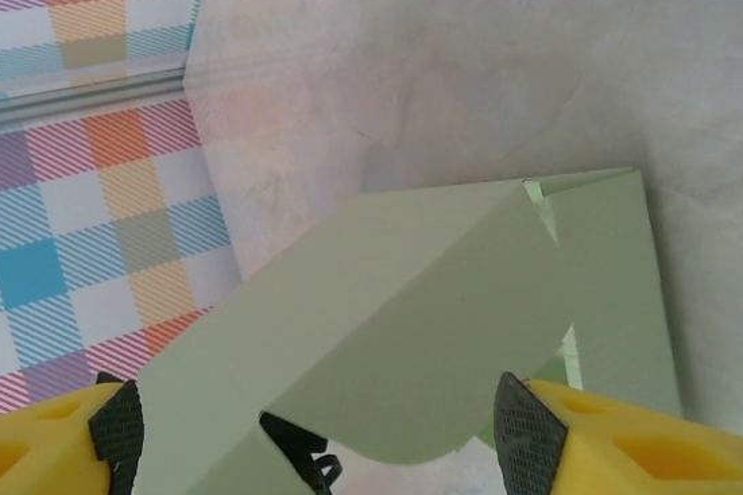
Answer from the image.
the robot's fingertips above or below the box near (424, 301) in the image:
below
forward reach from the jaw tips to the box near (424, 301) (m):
0.049
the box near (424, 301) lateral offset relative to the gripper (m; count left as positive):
-0.029
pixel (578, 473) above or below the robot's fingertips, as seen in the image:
below
